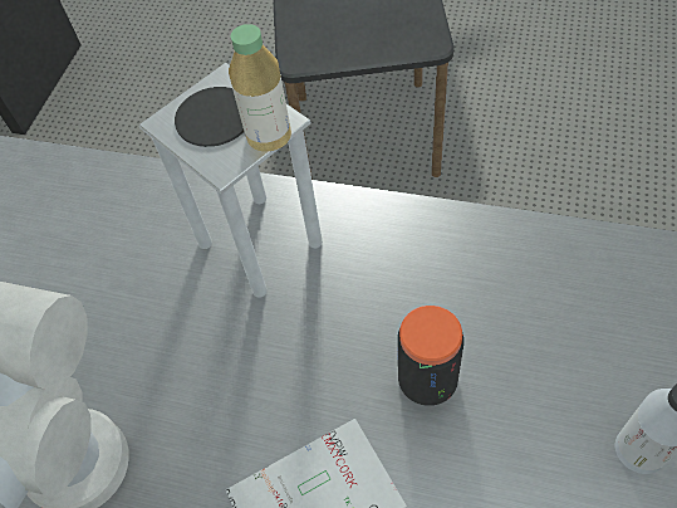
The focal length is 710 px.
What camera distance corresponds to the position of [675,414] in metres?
0.714

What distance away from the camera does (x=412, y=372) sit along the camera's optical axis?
2.685 feet

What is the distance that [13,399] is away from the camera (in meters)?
0.681

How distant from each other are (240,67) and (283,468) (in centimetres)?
46.4

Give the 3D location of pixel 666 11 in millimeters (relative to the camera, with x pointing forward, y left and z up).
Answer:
(2417, -1100, 812)

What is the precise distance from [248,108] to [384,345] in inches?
14.56

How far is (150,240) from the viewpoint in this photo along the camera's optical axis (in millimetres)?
1068

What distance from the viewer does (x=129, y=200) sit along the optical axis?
1.114 meters

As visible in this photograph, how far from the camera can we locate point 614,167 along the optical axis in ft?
6.804

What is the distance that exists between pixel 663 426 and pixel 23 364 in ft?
2.090

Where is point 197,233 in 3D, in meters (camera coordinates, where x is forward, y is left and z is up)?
(1.016, 0.203, 0.030)

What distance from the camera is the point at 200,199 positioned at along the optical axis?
1.104 meters

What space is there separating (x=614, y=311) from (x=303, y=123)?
1.574ft

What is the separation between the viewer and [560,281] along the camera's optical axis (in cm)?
97.5

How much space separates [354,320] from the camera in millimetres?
966

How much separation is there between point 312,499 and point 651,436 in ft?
1.238

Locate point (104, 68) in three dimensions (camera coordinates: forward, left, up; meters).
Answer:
(2.495, 0.827, 0.656)
